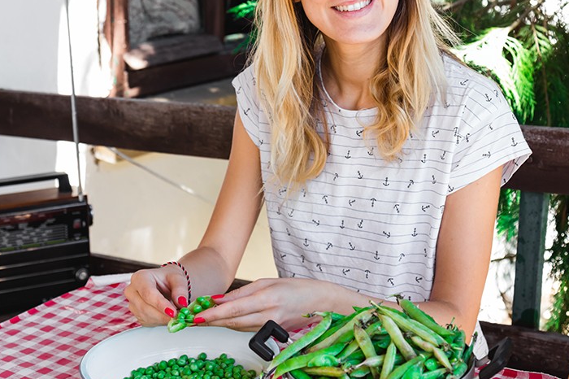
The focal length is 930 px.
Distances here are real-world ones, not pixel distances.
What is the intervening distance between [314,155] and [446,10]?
127 cm

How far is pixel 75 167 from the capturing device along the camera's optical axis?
335 centimetres

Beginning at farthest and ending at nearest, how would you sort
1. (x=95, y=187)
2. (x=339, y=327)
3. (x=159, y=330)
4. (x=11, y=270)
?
(x=95, y=187) > (x=11, y=270) > (x=159, y=330) > (x=339, y=327)

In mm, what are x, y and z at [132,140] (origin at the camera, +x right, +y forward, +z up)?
(-423, 2574, 136)

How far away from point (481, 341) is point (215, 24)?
100 inches

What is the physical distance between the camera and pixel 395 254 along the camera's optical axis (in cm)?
173

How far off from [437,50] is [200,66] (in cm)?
231

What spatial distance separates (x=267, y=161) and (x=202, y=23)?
7.39 ft

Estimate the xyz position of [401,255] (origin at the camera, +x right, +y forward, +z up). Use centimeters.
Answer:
(22, 174, -12)

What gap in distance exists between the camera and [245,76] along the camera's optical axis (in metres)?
1.93

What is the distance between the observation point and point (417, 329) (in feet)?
3.59

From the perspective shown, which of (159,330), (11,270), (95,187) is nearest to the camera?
(159,330)

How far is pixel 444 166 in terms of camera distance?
5.40 feet

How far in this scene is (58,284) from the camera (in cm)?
235

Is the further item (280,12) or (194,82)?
(194,82)

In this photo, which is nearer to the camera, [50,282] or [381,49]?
[381,49]

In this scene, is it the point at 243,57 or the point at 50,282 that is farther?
the point at 243,57

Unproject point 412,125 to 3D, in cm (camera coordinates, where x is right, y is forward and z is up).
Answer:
(23, 168, 11)

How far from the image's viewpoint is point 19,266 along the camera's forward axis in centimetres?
229

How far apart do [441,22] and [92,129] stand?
3.97 ft

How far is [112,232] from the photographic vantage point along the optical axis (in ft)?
12.1

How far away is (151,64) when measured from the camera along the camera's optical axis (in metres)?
3.64

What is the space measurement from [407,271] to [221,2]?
2.43 m
